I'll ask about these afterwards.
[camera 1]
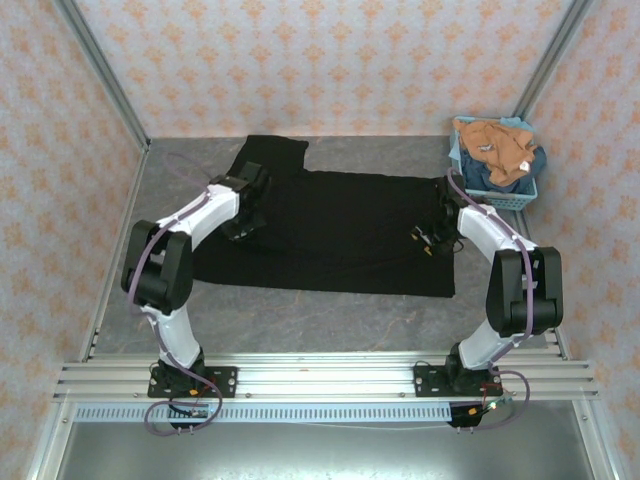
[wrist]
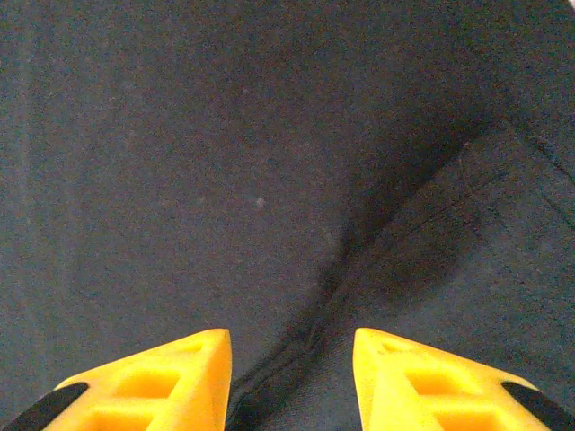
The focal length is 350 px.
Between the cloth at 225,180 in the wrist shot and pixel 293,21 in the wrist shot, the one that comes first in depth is pixel 293,21 in the wrist shot.
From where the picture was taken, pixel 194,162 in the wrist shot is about 140 mm away.
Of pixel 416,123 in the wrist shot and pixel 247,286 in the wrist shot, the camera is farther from pixel 247,286 in the wrist shot.
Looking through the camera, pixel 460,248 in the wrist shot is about 118 mm away.
